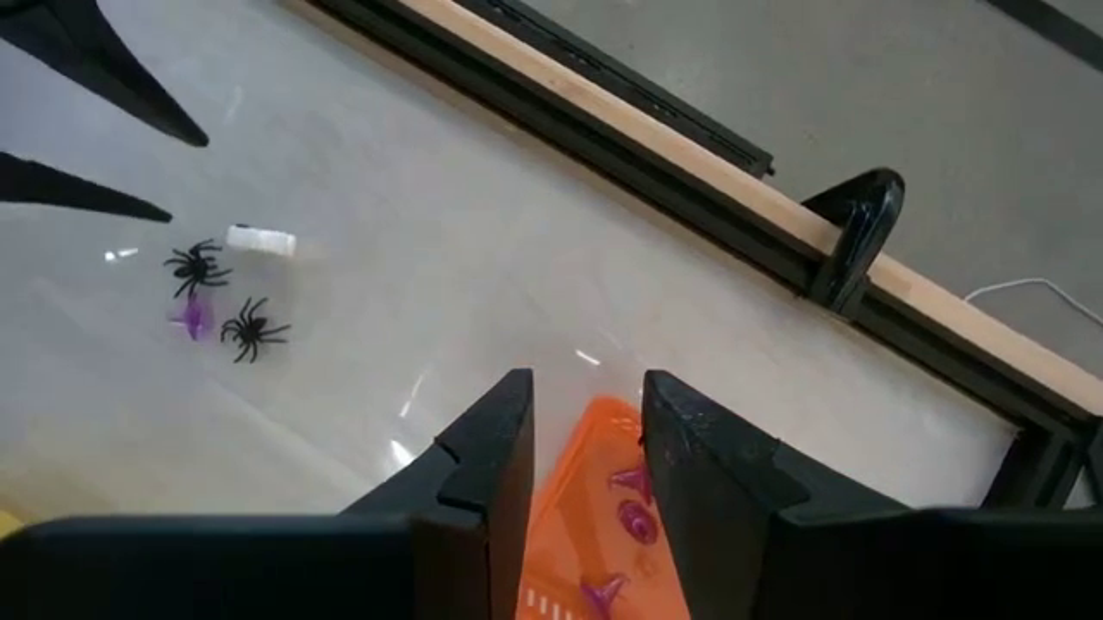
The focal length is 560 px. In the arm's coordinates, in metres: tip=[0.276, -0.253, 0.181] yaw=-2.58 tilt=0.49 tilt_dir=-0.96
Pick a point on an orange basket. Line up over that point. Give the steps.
Orange basket: pixel (592, 515)
Where the gripper would land: (576, 386)
Gap right in the image ≈ 0.008 m
Gap up in the image ≈ -0.064 m
Image right, in the arm's axes = (cos(yaw), sin(yaw)) = (cos(-2.58), sin(-2.58)) = (-0.846, -0.533)
Image up, in the arm's axes = (-sin(yaw), cos(yaw)) = (0.533, -0.846)
Move = gap right × image right + gap up × image up = 0.008 × (-0.846, -0.533) + (-0.064) × (0.533, -0.846) = (-0.041, 0.050) m
Target = tip + move = (0.276, -0.253) + (-0.041, 0.050) = (0.235, -0.203) m
Distance to move = √((-0.041)² + 0.050²) = 0.065 m
Lined up before the move (within 0.02 m)? 0.065 ≥ 0.02, so no
